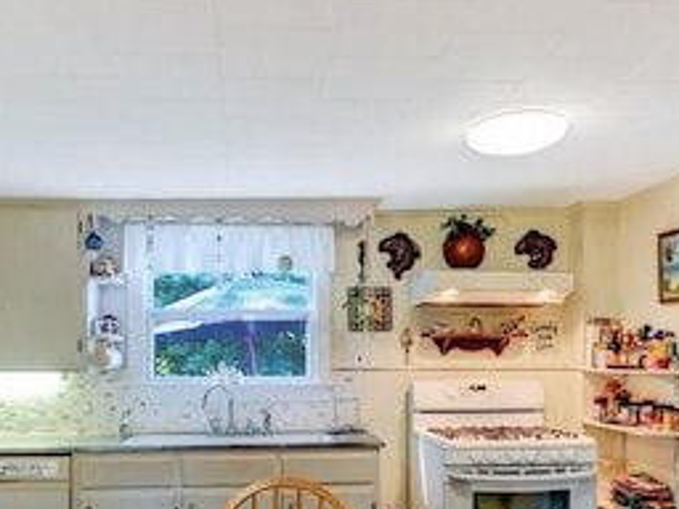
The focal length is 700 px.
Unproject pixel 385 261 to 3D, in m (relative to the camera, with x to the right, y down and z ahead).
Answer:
(0.24, 0.06, 4.00)

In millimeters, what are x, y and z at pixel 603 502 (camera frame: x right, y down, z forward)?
(1310, 1257, 3487)

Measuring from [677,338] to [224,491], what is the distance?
7.41ft

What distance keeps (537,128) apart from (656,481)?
203cm

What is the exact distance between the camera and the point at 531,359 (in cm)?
402

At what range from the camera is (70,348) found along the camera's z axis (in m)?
3.45

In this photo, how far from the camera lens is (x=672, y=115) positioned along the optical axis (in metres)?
2.63

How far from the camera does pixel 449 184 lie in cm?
349

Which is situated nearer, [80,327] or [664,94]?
[664,94]

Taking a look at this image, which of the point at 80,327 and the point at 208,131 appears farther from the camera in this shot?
the point at 80,327

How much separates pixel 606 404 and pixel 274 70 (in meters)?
2.66

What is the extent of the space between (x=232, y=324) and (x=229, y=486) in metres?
1.02

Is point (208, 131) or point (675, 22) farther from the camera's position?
point (208, 131)

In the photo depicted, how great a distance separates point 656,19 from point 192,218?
8.20 feet

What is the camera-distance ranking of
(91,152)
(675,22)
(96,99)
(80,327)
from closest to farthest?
1. (675,22)
2. (96,99)
3. (91,152)
4. (80,327)

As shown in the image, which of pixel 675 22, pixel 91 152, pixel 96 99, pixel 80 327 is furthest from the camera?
pixel 80 327

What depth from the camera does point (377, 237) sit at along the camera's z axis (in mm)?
4015

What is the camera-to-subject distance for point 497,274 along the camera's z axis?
11.9ft

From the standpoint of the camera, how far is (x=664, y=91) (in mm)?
2391

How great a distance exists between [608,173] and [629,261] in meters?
0.70

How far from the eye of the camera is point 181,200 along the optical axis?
3727mm

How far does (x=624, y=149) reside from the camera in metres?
3.02

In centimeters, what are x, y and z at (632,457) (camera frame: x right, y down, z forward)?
(152, 108, 369)
